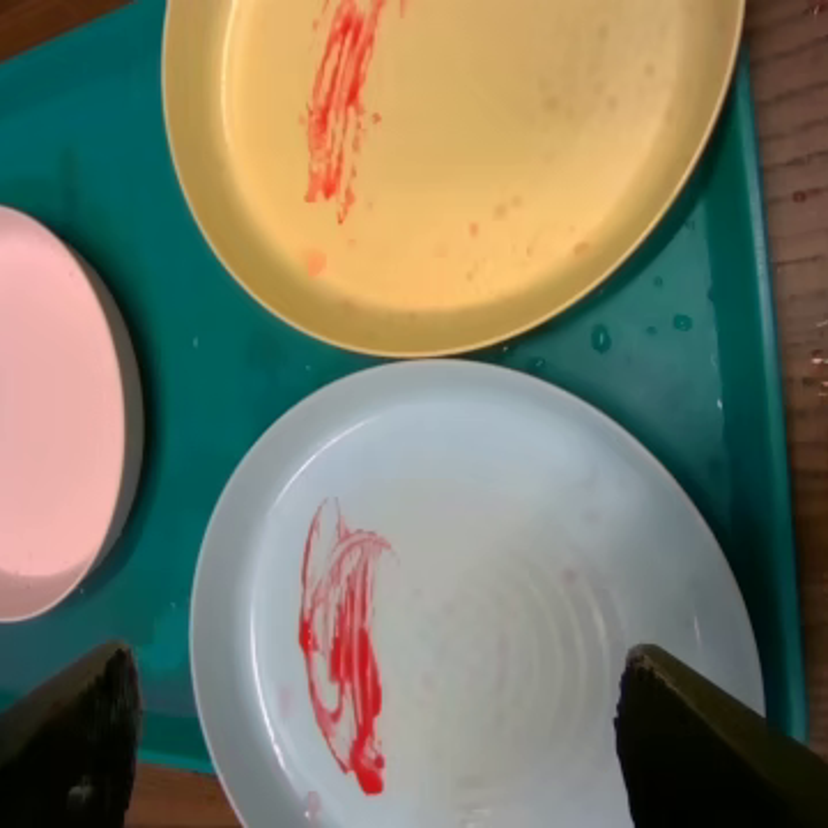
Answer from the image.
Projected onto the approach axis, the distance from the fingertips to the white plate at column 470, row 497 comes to 13.4 cm.
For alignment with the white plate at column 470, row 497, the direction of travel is right.
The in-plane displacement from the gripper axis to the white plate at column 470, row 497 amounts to 3.0 cm to the right and 5.3 cm down.
